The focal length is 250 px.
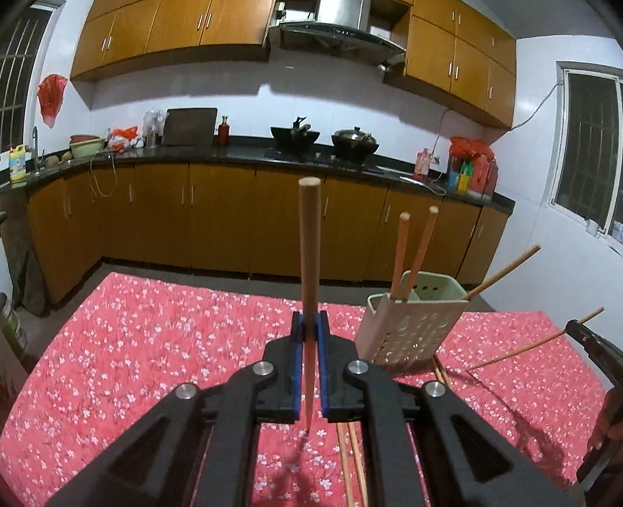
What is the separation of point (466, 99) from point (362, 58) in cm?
81.2

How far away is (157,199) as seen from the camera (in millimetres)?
1233

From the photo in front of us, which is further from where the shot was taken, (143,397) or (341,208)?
(341,208)

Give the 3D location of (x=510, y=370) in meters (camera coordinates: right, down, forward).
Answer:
(0.389, 0.225, 0.332)

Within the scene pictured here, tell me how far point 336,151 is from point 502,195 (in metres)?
1.456

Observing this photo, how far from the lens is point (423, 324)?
0.281m

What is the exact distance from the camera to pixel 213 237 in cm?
139.1

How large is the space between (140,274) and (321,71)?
190.1 cm

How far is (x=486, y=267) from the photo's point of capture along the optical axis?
1743 mm

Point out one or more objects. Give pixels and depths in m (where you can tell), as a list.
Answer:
- holder (412, 322): 0.276 m
- chopstick (309, 253)

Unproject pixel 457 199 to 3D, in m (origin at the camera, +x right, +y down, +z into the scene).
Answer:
(0.976, -0.362, 1.441)

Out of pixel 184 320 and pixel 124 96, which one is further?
pixel 124 96

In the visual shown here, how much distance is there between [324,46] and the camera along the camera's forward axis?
1245 millimetres

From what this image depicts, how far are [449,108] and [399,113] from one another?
1.699 feet

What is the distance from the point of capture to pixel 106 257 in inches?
53.34

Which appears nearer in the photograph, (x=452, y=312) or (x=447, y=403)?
(x=447, y=403)

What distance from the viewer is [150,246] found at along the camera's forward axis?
1.359m

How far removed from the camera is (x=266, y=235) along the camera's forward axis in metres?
1.430
